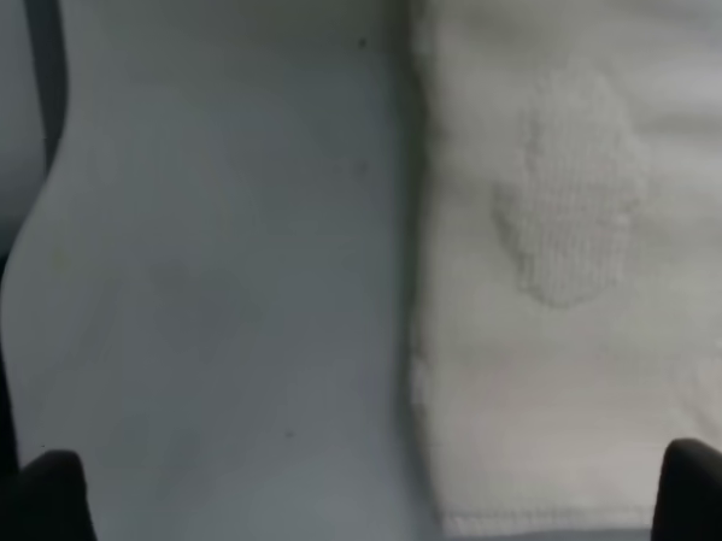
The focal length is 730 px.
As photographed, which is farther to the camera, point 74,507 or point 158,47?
point 158,47

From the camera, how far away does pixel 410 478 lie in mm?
174

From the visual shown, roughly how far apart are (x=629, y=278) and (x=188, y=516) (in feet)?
0.385

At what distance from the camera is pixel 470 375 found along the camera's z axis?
0.544 feet

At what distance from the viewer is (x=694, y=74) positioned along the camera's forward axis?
0.502 feet

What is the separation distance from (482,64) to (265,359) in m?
0.080

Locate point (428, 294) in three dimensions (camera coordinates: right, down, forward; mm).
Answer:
(15, 5, 162)

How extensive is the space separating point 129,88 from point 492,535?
0.424ft

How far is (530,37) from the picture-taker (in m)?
0.149

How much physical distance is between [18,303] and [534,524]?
128 millimetres

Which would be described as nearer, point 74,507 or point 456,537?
point 74,507

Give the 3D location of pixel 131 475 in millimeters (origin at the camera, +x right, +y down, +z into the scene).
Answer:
(-55, 49, 176)

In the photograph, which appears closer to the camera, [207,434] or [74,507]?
[74,507]

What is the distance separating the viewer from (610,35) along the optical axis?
0.492 feet

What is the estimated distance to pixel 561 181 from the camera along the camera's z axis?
156 mm

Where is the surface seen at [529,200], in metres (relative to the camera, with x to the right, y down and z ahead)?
(0.036, -0.015, 0.157)

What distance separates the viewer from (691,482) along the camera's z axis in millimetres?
106

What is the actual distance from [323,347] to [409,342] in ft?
0.064

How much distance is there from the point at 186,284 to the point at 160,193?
2.1 cm

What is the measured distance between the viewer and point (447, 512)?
16.9cm

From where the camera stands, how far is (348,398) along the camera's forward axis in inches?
6.69
